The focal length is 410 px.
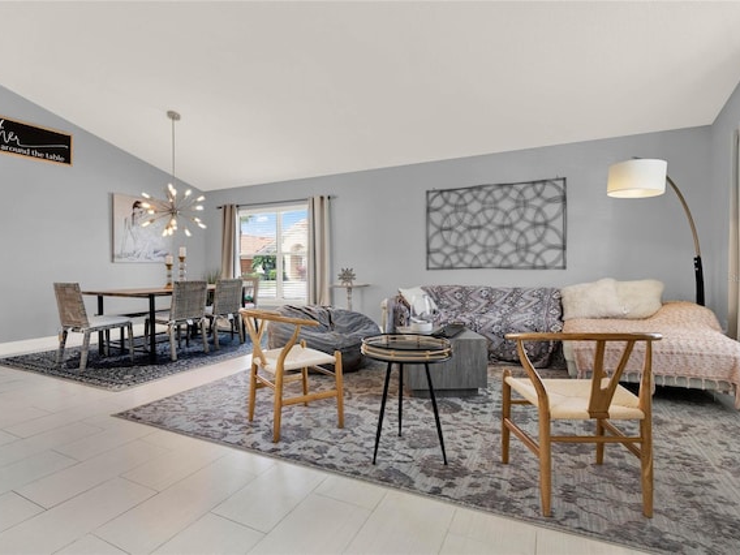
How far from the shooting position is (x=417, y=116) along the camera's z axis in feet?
14.6

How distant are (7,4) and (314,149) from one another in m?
3.14

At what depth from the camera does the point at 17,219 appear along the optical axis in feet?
15.3

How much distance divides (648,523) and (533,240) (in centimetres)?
370

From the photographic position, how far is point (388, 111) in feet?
14.4

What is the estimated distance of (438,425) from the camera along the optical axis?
1978 mm

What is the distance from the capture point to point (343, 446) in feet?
7.28

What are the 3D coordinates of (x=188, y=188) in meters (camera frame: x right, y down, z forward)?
(-3.08, -1.51, 6.83)

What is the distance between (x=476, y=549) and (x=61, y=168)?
6.10m

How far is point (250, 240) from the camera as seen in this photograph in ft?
22.8

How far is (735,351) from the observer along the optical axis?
280cm

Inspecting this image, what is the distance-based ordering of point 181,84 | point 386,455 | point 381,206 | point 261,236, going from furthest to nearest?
point 261,236, point 381,206, point 181,84, point 386,455

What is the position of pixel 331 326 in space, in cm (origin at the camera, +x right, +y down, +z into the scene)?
(-37, 47, 393)

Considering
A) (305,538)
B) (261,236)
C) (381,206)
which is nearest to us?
(305,538)

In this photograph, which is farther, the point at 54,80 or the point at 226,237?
the point at 226,237

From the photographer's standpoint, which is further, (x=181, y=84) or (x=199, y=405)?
(x=181, y=84)

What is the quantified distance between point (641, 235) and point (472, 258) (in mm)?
1784

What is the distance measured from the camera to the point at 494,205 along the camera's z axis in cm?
506

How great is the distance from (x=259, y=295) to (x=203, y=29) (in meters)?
4.22

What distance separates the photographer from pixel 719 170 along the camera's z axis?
13.1 ft

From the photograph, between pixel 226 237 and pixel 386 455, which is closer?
pixel 386 455

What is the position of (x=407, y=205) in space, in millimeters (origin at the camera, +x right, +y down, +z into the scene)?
(499, -980, 5558)

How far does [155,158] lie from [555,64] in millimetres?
5354
